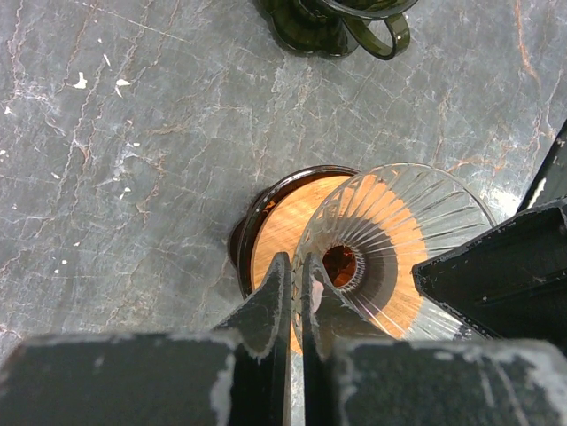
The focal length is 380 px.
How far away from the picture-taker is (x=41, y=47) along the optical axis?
25.3 cm

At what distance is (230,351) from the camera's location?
35mm

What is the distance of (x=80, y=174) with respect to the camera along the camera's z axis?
25.8 cm

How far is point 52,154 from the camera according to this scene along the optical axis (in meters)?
0.254

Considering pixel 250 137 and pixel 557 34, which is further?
pixel 557 34

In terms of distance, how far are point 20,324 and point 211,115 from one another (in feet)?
0.602

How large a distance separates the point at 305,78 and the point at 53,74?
172mm

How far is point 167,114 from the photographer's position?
0.893 ft

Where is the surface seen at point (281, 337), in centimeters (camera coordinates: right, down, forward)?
(0.0, 2.5, 7.6)

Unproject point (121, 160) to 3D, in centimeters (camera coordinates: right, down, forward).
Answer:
(-10.9, -3.6, 26.4)

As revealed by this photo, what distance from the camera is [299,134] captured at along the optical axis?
0.297 metres

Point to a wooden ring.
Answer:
[284,223]

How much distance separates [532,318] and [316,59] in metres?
0.240

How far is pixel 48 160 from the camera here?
25.4 centimetres

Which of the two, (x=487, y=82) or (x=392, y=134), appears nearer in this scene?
(x=392, y=134)

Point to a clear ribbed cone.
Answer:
(400, 223)

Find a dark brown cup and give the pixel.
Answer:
(243, 244)

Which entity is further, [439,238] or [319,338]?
[439,238]

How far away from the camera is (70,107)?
25.7cm

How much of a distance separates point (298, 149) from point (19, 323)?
219 millimetres
